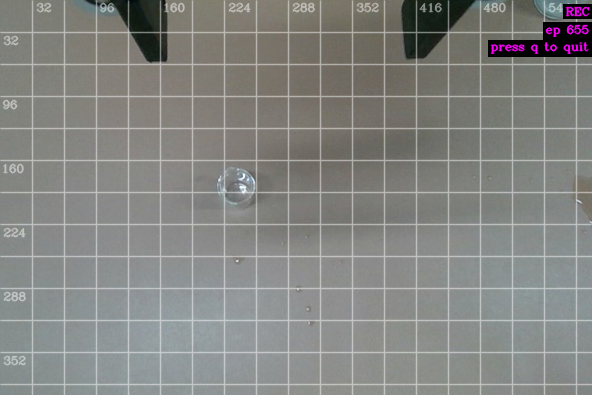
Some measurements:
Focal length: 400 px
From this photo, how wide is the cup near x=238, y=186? 59 mm
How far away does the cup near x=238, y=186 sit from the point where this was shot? 599 mm
